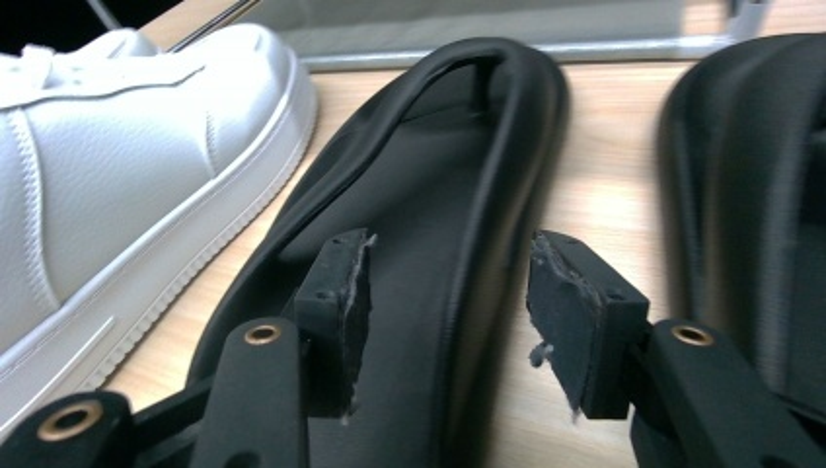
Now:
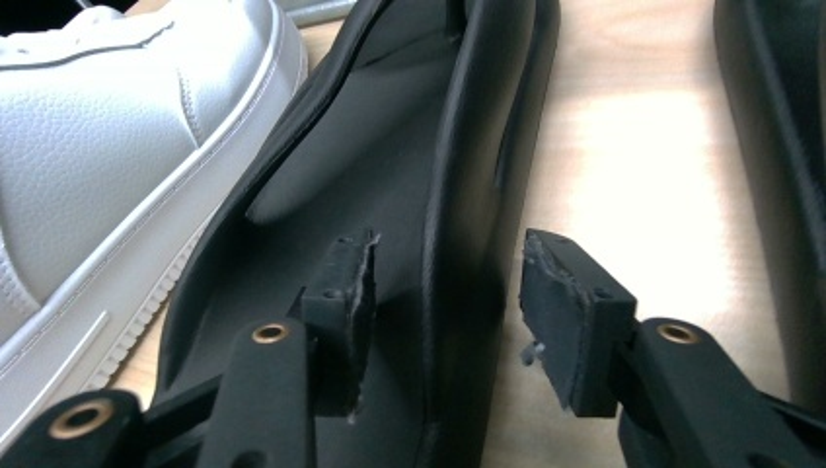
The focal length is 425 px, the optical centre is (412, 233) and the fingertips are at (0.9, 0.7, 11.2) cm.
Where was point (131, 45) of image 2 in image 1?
[168, 84]
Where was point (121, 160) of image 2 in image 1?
[148, 184]
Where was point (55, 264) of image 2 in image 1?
[78, 271]
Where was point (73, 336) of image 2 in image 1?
[81, 337]
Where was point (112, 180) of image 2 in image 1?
[137, 201]
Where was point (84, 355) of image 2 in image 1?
[88, 356]
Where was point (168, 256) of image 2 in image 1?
[173, 272]
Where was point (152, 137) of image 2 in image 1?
[176, 166]
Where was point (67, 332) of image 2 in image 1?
[77, 333]
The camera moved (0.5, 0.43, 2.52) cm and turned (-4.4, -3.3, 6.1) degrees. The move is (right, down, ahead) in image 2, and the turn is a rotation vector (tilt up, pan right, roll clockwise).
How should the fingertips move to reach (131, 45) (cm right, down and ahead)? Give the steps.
Same point in image 1: (168, 84)
Lens distortion: small
Corrected for the turn = (168, 84) rotated by (4.4, 3.3, -6.1) degrees = (177, 78)
Parallax in x = 177 − 131 = 46 px
Pixels from centre = 177 − 412 = -235 px
Depth = (focal length × move right − pixels from centre × move ahead) ÷ parallax = (425 × 0.5 − (-235) × 2.52) ÷ 46 = (212.5 − (-592.2)) ÷ 46 = 804.7 ÷ 46 = 17.5 cm
Right of the camera = (x − centre x) × depth ÷ focal length = (131 − 412) × 17.5 ÷ 425 = -11.6 cm
Down from the camera = (y − centre y) × depth ÷ focal length = (45 − 233) × 17.5 ÷ 425 = -7.7 cm
From the fingertips = (right, down, depth) − fingertips = (-11.6, -7.7, 17.5) − (0.9, 0.7, 11.2) = (-12.5, -8.4, 6.3) cm
Is that point where the fingertips would close? no
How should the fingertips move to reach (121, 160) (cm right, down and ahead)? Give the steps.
Same point in image 1: (148, 184)
Lens distortion: small
Corrected for the turn = (148, 184) rotated by (4.4, 3.3, -6.1) degrees = (173, 179)
Parallax in x = 173 − 121 = 52 px
Pixels from centre = 173 − 412 = -239 px
Depth = (focal length × move right − pixels from centre × move ahead) ÷ parallax = (425 × 0.5 − (-239) × 2.52) ÷ 52 = (212.5 − (-602.28)) ÷ 52 = 814.78 ÷ 52 = 15.7 cm
Right of the camera ≈ -10.9 cm
Down from the camera ≈ -2.7 cm
From the fingertips = (right, down, depth) − fingertips = (-10.9, -2.7, 15.7) − (0.9, 0.7, 11.2) = (-11.8, -3.4, 4.5) cm
Is that point where the fingertips would close? no
